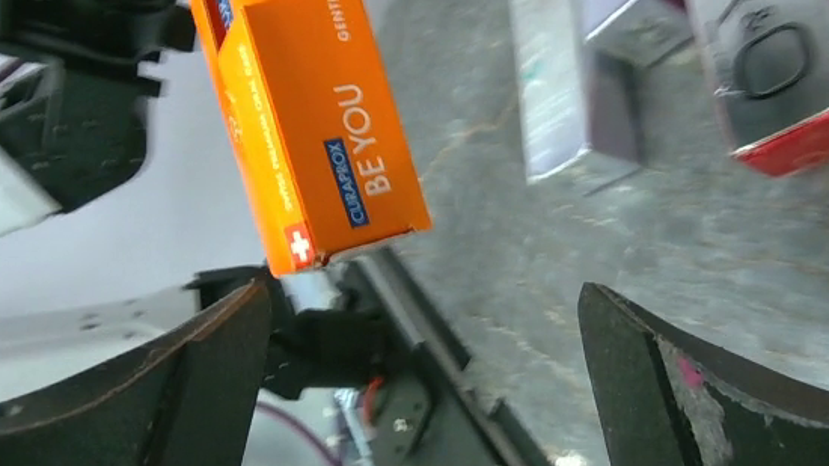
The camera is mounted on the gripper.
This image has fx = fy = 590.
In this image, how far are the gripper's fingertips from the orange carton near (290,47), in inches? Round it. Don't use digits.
three inches
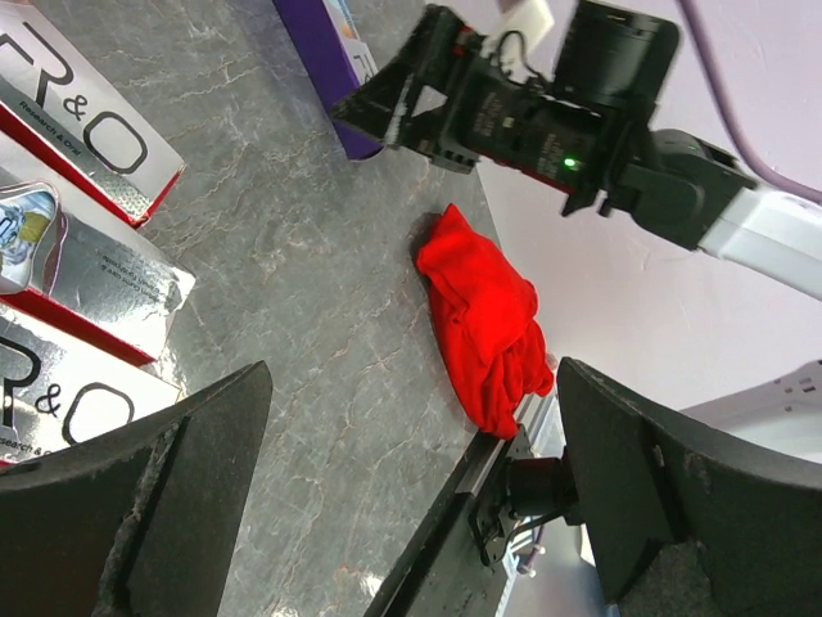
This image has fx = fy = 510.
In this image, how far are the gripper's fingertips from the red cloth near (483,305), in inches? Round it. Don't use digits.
fifteen inches
